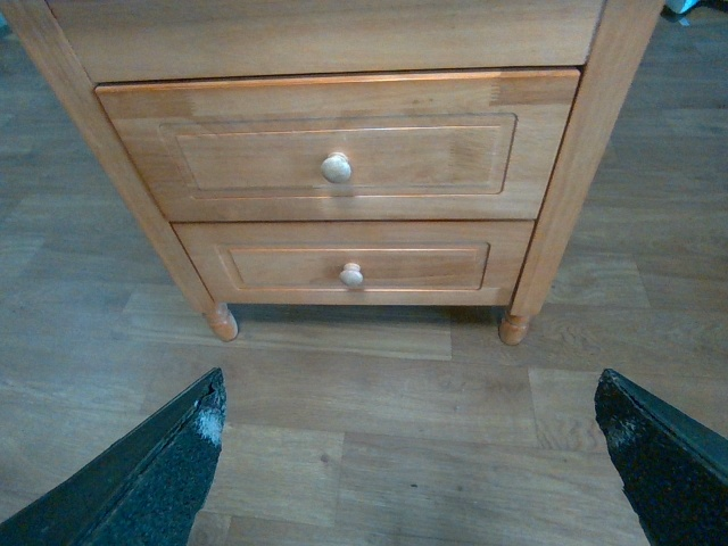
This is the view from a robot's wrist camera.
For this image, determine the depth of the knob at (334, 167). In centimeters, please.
38.0cm.
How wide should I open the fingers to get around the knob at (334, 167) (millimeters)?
25mm.
